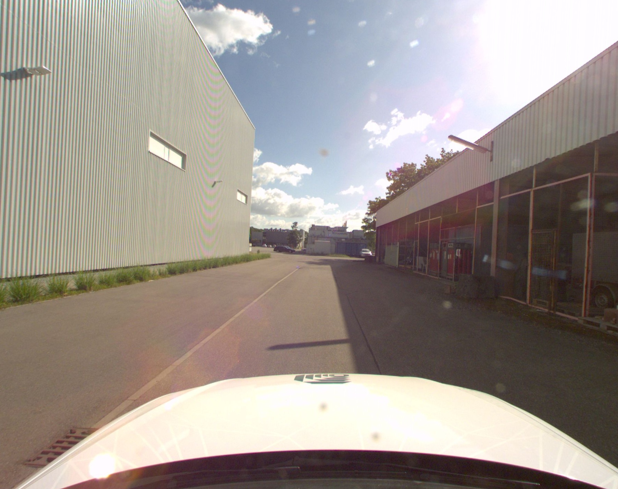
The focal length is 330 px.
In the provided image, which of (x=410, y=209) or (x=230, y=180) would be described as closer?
(x=410, y=209)

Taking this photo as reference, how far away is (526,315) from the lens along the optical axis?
306 inches

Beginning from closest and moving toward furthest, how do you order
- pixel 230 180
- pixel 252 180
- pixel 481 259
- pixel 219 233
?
pixel 481 259, pixel 219 233, pixel 230 180, pixel 252 180

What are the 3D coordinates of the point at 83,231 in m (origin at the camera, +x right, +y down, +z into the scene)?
(-8.11, -0.47, 12.26)

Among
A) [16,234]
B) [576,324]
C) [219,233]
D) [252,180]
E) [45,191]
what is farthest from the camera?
[252,180]

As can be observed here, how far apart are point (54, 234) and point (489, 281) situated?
14044 mm

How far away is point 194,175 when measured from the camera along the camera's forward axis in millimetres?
21955

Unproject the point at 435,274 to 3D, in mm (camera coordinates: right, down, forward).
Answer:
(6863, 1621, 17963)

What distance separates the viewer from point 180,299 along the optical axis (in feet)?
29.6

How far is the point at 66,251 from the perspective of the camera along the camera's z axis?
453 inches

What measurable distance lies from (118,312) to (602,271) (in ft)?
39.0

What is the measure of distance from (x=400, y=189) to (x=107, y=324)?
39815mm

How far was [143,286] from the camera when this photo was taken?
10677 mm

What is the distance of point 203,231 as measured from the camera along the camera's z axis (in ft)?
78.4

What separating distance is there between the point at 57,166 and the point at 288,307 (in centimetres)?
896

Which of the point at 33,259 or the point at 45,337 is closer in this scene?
the point at 45,337

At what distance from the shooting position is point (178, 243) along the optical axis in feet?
65.6

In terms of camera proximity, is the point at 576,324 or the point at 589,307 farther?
the point at 589,307

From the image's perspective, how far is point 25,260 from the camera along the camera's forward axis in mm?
10011

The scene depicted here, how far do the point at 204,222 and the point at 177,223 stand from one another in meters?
4.26

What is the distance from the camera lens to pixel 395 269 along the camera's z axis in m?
24.3

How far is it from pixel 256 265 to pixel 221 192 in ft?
24.0

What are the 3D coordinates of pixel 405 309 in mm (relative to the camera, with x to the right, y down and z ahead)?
(2441, 1637, 8423)
